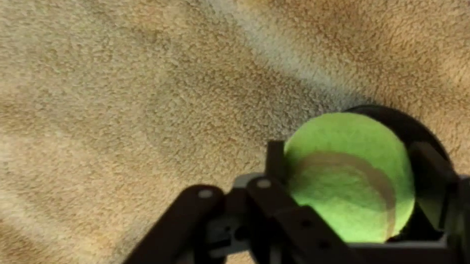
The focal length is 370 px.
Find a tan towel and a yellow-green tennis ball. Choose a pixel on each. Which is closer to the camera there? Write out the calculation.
Tan towel: pixel (153, 53), depth ≈ 23.0 cm
Yellow-green tennis ball: pixel (345, 152), depth ≈ 14.7 cm
Comparison: 14.7 < 23.0
Closer: yellow-green tennis ball
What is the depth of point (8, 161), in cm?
23.7
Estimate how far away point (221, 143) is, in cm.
23.7
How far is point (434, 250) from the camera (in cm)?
9.5
